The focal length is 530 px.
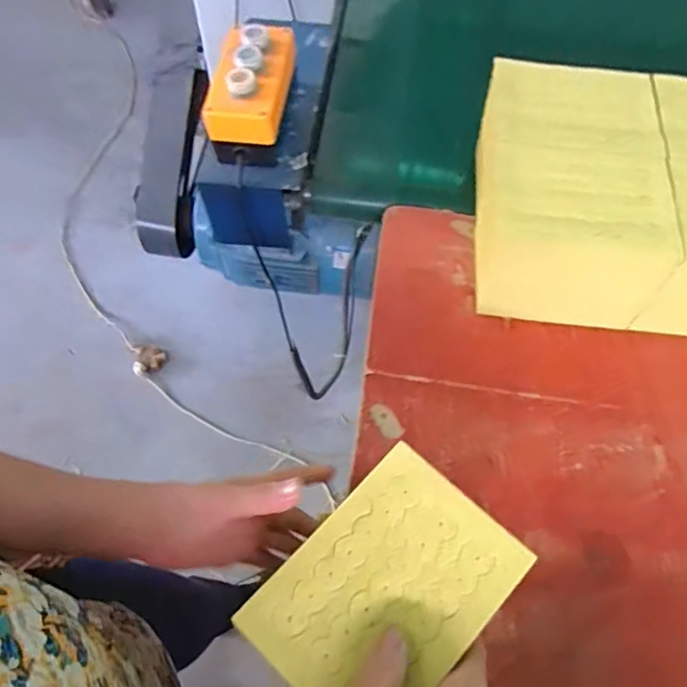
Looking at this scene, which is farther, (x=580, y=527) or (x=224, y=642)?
(x=224, y=642)

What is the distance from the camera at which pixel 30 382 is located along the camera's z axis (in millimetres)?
1451

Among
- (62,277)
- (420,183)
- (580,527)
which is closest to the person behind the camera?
(580,527)

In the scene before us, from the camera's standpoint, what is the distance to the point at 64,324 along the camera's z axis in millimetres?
1484

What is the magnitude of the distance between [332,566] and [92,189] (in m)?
1.664

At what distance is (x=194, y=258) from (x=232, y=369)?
314 mm

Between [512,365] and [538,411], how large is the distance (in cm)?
5.4

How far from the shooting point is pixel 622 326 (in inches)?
21.92

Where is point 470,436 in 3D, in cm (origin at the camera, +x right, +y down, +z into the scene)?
(11.9, 8.9, 49.6)

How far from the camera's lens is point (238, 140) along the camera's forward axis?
600 mm

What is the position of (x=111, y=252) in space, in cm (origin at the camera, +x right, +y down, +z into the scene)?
(-65.6, -24.8, 155.5)

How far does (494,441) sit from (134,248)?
4.434ft

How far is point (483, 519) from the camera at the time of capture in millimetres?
340

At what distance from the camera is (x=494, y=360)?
21.24 inches

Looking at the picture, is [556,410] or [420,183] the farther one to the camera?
[420,183]

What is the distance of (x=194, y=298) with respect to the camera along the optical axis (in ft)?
5.012

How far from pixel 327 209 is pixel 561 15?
3.594ft

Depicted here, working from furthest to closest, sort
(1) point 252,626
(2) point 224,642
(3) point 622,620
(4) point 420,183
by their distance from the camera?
(2) point 224,642 → (4) point 420,183 → (3) point 622,620 → (1) point 252,626

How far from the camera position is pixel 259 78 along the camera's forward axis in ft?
1.977

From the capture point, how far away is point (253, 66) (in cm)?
60.4

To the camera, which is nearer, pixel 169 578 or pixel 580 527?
pixel 580 527

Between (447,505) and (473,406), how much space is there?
181 millimetres

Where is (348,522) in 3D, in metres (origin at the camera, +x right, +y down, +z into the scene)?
(0.003, 0.118, 0.338)
